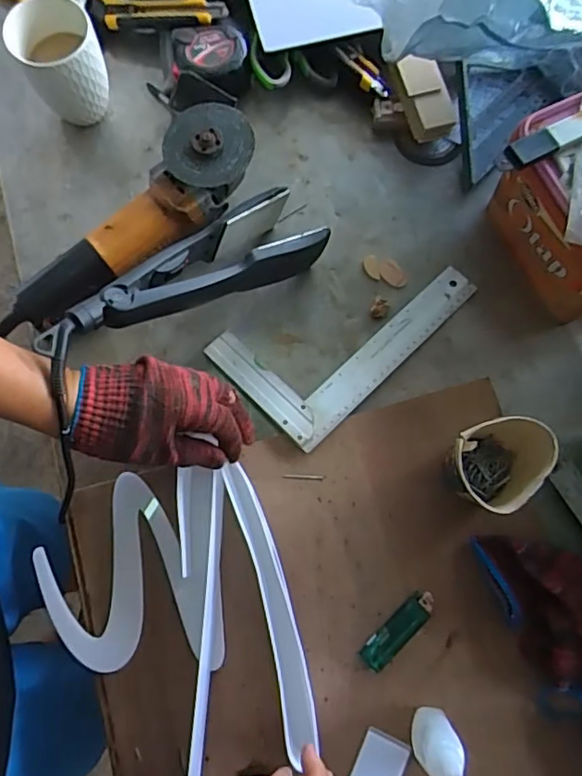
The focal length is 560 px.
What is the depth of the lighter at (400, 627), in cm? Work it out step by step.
Edges: (430, 594), (365, 665)
Real size ≈ 8.6 cm
Apparent size = √((430 - 365)² + (665 - 594)²) = 96 px
Depth = focal length · real size / apparent size = 560 · 8.6 / 96 = 50.2 cm
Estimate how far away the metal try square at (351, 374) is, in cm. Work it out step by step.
Edges: (282, 432), (452, 266)
Real size ≈ 24.2 cm
Apparent size = √((452 - 282)² + (432 - 266)²) = 238 px
Depth = focal length · real size / apparent size = 560 · 24.2 / 238 = 56.9 cm
